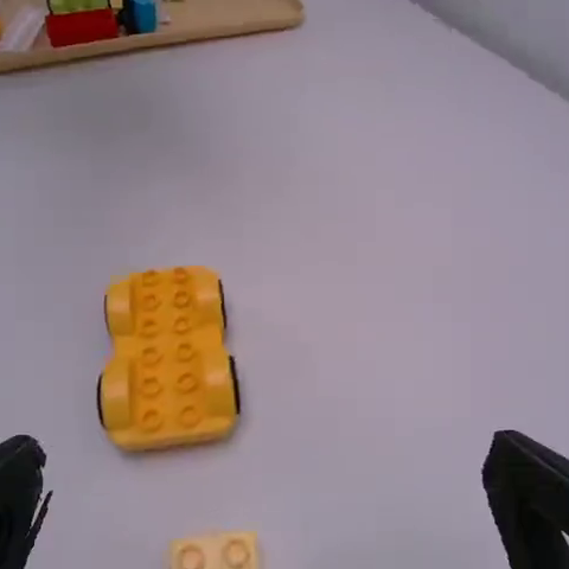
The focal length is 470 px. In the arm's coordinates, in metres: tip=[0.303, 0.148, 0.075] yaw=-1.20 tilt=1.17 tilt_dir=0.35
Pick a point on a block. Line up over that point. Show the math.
Block: at (216, 551)
Where the gripper would land: (257, 562)
Error right in the image ≈ -0.015 m
Error up in the image ≈ 0.003 m
Image right, in the arm's axes = (cos(yaw), sin(yaw)) = (cos(-1.20), sin(-1.20)) = (0.362, -0.932)
Image up, in the arm's axes = (-sin(yaw), cos(yaw)) = (0.932, 0.362)
Move = error right × image right + error up × image up = -0.015 × (0.362, -0.932) + 0.003 × (0.932, 0.362) = (-0.003, 0.015) m
Target = tip + move = (0.303, 0.148) + (-0.003, 0.015) = (0.300, 0.163) m
Length of the move = √((-0.003)² + 0.015²) = 0.015 m
Lined up already (within 0.02 m)? 0.015 < 0.02, so yes
